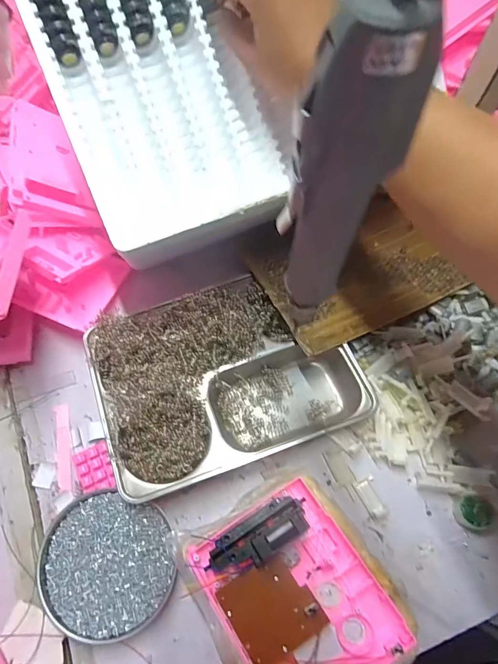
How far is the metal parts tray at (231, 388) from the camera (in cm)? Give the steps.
Opposite edges: (108, 452), (355, 358)
Physical size ≈ 29.7 cm
Size in pixels = √((355 − 108)² + (452 − 358)²) = 264 px
Focal length ≈ 370 px
Depth = focal length × physical size ÷ size in pixels = 370 × 29.7 ÷ 264 = 41.6 cm
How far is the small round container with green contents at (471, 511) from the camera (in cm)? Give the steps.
Opposite edges: (453, 513), (495, 513)
Physical size ≈ 4.2 cm
Size in pixels = 495 − 453 = 42 px
Depth = focal length × physical size ÷ size in pixels = 370 × 4.2 ÷ 42 = 37.0 cm
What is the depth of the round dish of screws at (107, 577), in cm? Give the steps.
Opposite edges: (107, 490), (107, 643)
Physical size ≈ 15.3 cm
Size in pixels = 643 − 490 = 153 px
Depth = focal length × physical size ÷ size in pixels = 370 × 15.3 ÷ 153 = 37.0 cm
